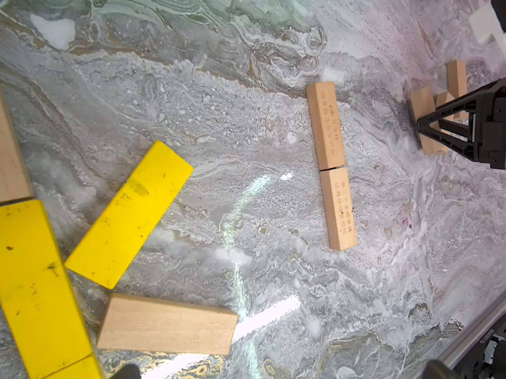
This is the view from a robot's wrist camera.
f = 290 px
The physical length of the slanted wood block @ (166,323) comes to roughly 0.09 metres.
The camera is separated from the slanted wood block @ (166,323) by 0.20 metres.
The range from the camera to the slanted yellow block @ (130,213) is 0.18 metres.
